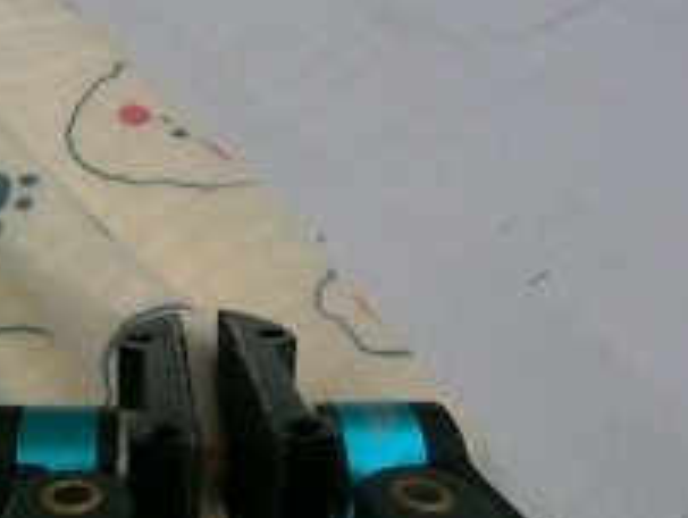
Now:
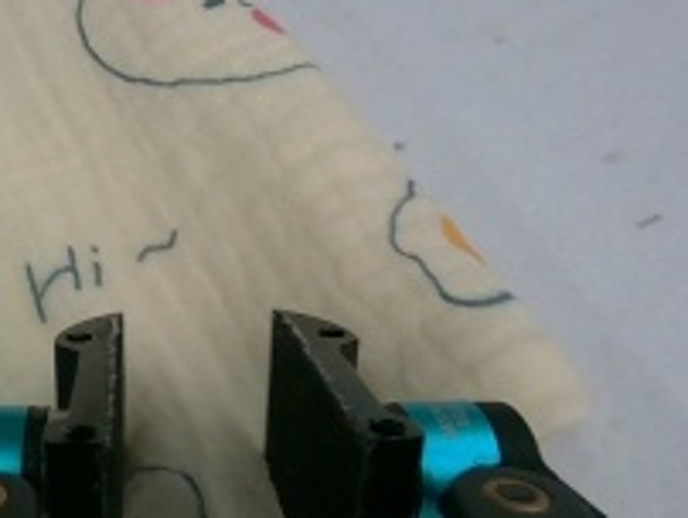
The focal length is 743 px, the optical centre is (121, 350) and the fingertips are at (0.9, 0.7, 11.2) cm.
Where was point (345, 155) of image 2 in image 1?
[280, 244]
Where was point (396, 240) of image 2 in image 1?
[321, 305]
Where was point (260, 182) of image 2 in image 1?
[213, 256]
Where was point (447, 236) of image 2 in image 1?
[361, 308]
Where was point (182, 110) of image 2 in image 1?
[151, 201]
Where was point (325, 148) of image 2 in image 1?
[265, 237]
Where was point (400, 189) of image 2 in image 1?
[322, 272]
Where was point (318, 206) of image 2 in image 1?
[259, 276]
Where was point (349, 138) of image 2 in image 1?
[283, 233]
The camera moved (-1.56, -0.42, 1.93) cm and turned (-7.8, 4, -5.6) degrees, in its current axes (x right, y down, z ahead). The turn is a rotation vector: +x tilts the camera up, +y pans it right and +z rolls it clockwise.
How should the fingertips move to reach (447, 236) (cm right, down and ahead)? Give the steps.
Match in image 1: (361, 308)
Lens distortion: small
With the camera's turn undone = (361, 308) rotated by (7.8, -4, 5.6) degrees = (316, 228)
Parallax in x = 316 - 447 = -131 px
Pixels from centre = 316 - 121 = 195 px
Depth = (focal length · move right - pixels from centre · move ahead) / parallax = (743 · (-1.56) - 195 · 1.93) / (-131) = (-1159.08 - 376.35) / (-131) = -1535.43 / (-131) = 11.7 cm
Right of the camera = (x - centre x) · depth / focal length = (447 - 121) · 11.7 / 743 = 5.1 cm
Down from the camera = (y - centre y) · depth / focal length = (236 - 350) · 11.7 / 743 = -1.8 cm
Offset = (right, down, depth) - fingertips = (5.1, -1.8, 11.7) - (0.9, 0.7, 11.2) = (4.2, -2.5, 0.5) cm
Between the fingers? no
